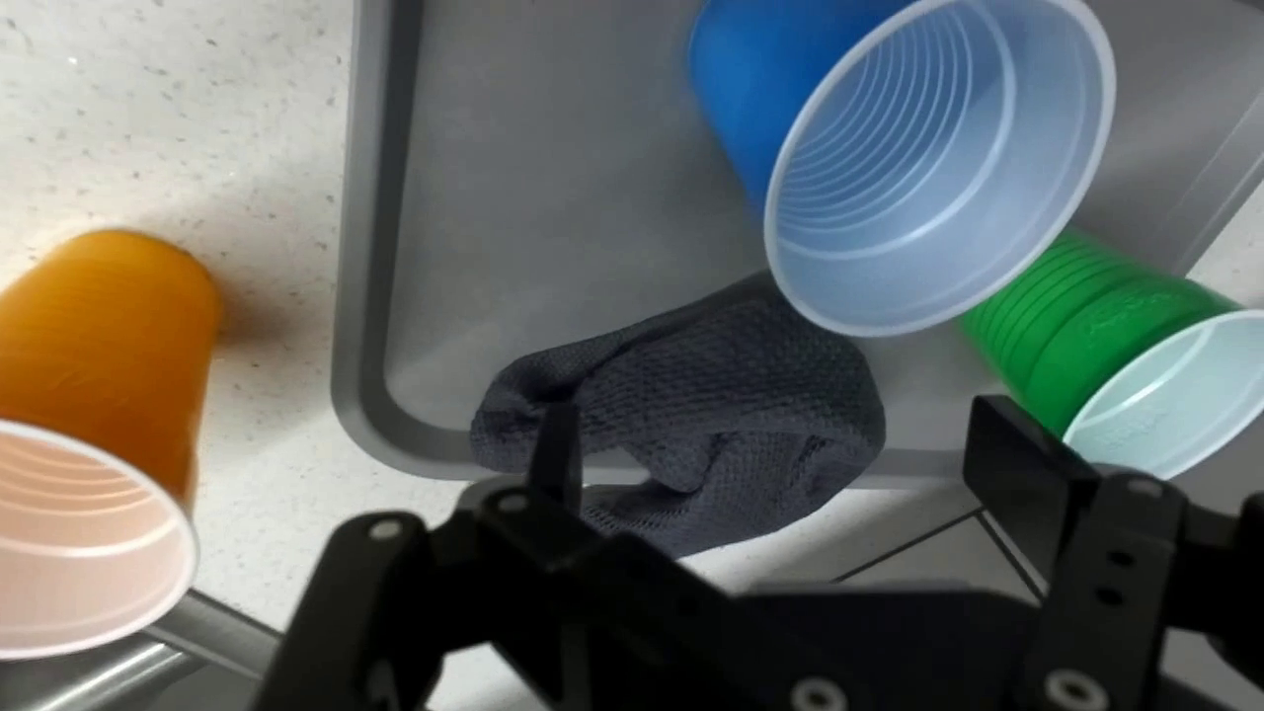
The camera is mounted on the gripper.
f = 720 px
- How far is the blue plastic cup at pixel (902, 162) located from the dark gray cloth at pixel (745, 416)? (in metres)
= 0.11
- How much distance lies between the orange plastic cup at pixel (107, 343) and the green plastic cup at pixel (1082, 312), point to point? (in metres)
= 0.32
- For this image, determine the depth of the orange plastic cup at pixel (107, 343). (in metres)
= 0.20
